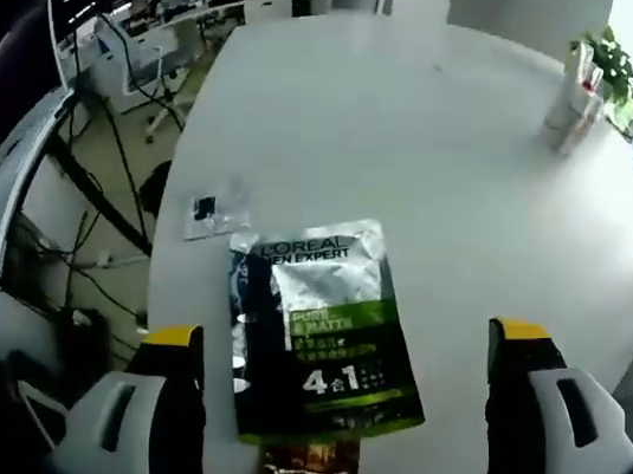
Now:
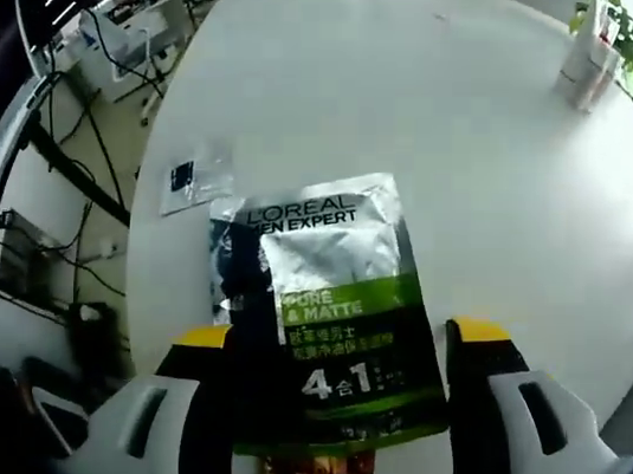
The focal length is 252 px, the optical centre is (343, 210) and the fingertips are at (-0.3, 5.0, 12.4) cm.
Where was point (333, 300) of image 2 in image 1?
[329, 316]
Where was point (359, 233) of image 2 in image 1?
[350, 267]
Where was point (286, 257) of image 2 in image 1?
[293, 282]
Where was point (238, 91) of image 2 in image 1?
[253, 136]
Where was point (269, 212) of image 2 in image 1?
[279, 247]
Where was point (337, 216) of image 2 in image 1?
[334, 253]
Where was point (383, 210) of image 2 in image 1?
[371, 250]
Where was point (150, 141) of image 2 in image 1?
[172, 170]
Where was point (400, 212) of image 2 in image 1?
[384, 250]
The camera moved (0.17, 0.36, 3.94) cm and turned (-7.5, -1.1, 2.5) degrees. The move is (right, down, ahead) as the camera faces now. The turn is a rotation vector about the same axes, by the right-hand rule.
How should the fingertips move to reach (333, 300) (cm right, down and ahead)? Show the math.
Same point in image 1: (329, 316)
Lens distortion: too large to triangulate
Depth ≈ 12.3 cm
Right of the camera ≈ -0.5 cm
Down from the camera ≈ 4.6 cm
From the fingertips = (right, down, depth) − fingertips = (-0.5, 4.6, 12.3) − (-0.3, 5.0, 12.4) = (-0.2, -0.4, -0.1) cm
Between the fingers? yes
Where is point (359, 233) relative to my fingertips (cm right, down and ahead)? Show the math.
Same point in image 1: (350, 267)
Lens distortion: small
Corrected for the turn = (350, 267) rotated by (7.5, 1.1, -2.5) degrees = (356, 233)
Disparity in x = 356 − 359 = -3 px, too small to triangulate
Depth ≈ 14.1 cm
Right of the camera = (x − centre x) × depth / focal length = (359 − 343) × 14.1 / 252 = 0.9 cm
Down from the camera = (y − centre y) × depth / focal length = (233 − 210) × 14.1 / 252 = 1.3 cm
From the fingertips = (right, down, depth) − fingertips = (0.9, 1.3, 14.1) − (-0.3, 5.0, 12.4) = (1.2, -3.7, 1.7) cm
Between the fingers? no
